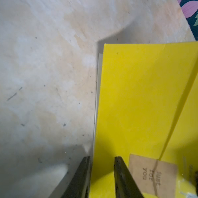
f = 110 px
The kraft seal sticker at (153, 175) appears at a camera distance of 84 mm.
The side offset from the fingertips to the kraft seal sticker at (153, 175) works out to 37 mm right.
